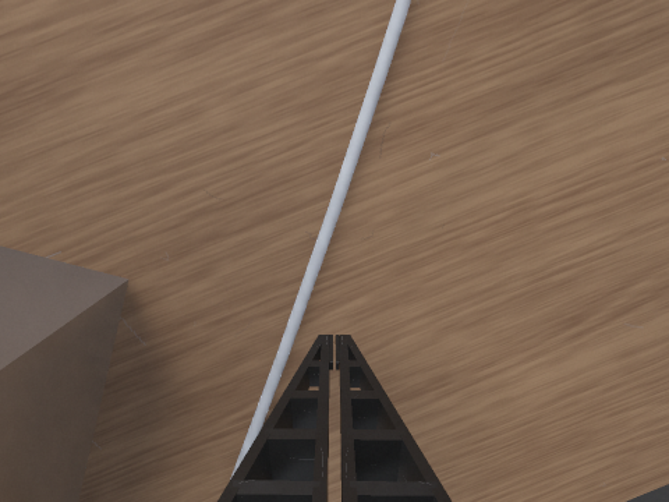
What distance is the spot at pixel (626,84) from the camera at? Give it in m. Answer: 0.158 meters
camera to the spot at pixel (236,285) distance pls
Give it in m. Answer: 0.158 meters
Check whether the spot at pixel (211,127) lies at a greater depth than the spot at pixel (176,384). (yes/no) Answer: no
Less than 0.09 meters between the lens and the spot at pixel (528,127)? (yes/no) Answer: no
